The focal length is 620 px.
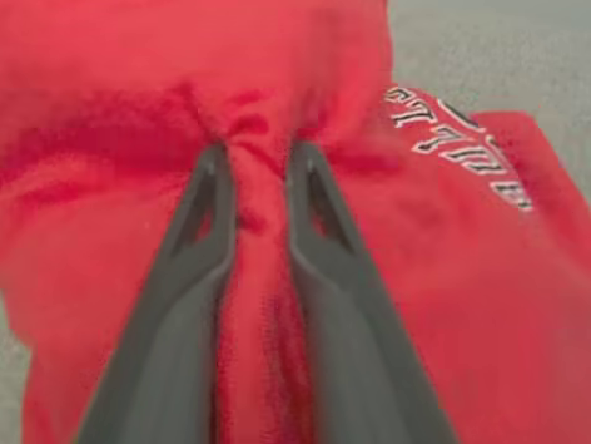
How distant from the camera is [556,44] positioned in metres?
0.272

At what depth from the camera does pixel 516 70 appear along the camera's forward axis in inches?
10.19

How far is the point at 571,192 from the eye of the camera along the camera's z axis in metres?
0.196

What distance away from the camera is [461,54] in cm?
27.0
